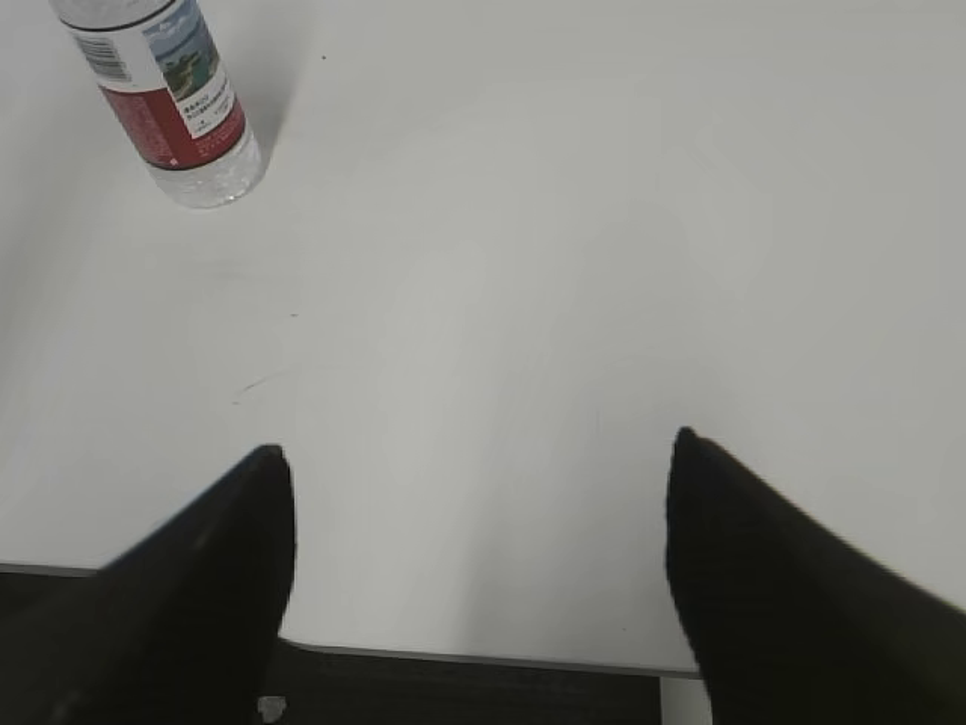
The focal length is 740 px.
What forward advance puts the fingertips level with the bottle? Say it as you would aloud. twenty-nine centimetres
Does the bottle appear on the left or right relative to the tool tip? left
From the hand camera, give the bottle's vertical offset from the gripper centerline. Say it as you would aloud. up: five centimetres
